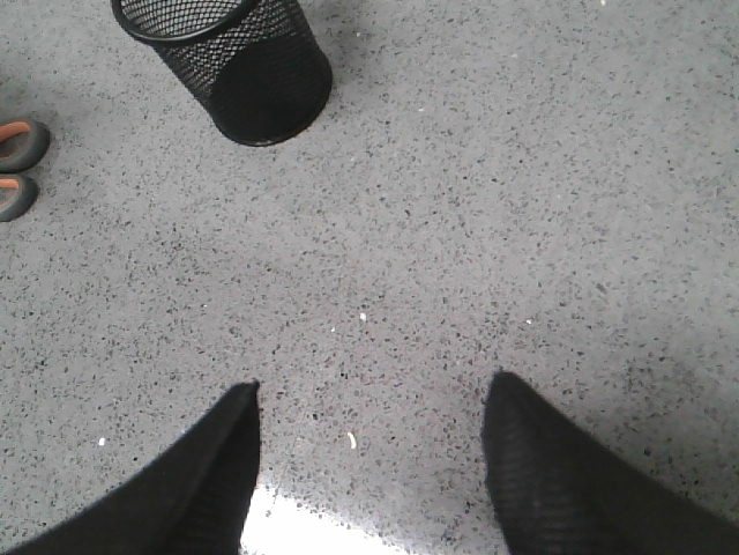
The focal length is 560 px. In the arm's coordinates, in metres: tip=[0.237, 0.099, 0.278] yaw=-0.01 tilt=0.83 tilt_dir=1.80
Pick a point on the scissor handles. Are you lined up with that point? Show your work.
Scissor handles: pixel (16, 169)
Going straight down, the gripper lands at: (468, 477)
Gap right in the picture ≈ -0.283 m
Gap up in the picture ≈ 0.211 m
Picture right, in the arm's axes = (cos(yaw), sin(yaw)) = (cos(-0.01), sin(-0.01)) = (1.000, -0.010)
Picture up, in the arm's axes = (-sin(yaw), cos(yaw)) = (0.010, 1.000)
Move = gap right · picture right + gap up · picture up = -0.283 · (1.000, -0.010) + 0.211 · (0.010, 1.000) = (-0.281, 0.214) m
Target = tip + move = (0.237, 0.099) + (-0.281, 0.214) = (-0.044, 0.313) m
Length of the move = √((-0.281)² + 0.214²) = 0.353 m
Lined up (within 0.02 m)? 0.353 ≥ 0.02, so no
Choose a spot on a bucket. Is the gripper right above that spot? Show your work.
Bucket: pixel (231, 63)
Going straight down, the gripper lands at: (468, 477)
Gap right in the picture ≈ -0.090 m
Gap up in the picture ≈ 0.197 m
Picture right, in the arm's axes = (cos(yaw), sin(yaw)) = (cos(-0.01), sin(-0.01)) = (1.000, -0.010)
Picture up, in the arm's axes = (-sin(yaw), cos(yaw)) = (0.010, 1.000)
Move = gap right · picture right + gap up · picture up = -0.090 · (1.000, -0.010) + 0.197 · (0.010, 1.000) = (-0.088, 0.198) m
Target = tip + move = (0.237, 0.099) + (-0.088, 0.198) = (0.149, 0.297) m
Length of the move = √((-0.088)² + 0.198²) = 0.217 m
Lined up (within 0.02 m)? 0.217 ≥ 0.02, so no
